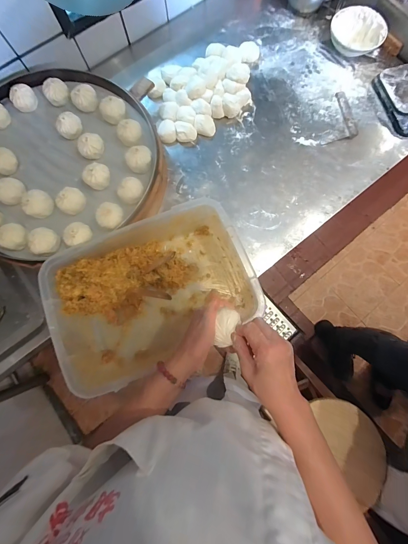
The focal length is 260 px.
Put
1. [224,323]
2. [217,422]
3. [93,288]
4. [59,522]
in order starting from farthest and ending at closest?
[93,288]
[224,323]
[217,422]
[59,522]

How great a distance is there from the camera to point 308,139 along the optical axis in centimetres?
69.8

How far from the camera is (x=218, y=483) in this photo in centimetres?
25.2

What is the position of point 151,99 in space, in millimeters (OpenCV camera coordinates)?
(-156, -516, 731)

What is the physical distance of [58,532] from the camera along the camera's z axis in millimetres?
243

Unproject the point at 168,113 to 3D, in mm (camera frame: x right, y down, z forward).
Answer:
(-99, -451, 700)

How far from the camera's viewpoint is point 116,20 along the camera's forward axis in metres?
0.69

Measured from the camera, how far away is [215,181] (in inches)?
27.33

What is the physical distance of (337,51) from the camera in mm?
738

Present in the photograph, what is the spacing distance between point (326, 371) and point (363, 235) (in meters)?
0.77

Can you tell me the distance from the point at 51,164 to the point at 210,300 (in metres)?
0.55

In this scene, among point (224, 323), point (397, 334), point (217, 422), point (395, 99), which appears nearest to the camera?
point (217, 422)

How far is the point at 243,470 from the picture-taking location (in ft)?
0.88

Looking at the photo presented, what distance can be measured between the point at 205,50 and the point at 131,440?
0.98 metres

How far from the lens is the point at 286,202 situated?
0.68 meters

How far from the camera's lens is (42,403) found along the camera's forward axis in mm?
1281

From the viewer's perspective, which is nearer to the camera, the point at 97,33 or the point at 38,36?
the point at 38,36

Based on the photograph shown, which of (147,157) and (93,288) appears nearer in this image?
(93,288)

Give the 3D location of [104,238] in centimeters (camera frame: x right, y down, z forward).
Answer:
(-20.8, -7.3, 54.6)

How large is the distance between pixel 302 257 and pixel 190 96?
1055 millimetres

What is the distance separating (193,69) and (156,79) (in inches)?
4.42

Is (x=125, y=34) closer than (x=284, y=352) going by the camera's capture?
No

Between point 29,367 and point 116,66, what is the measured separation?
1.47 m
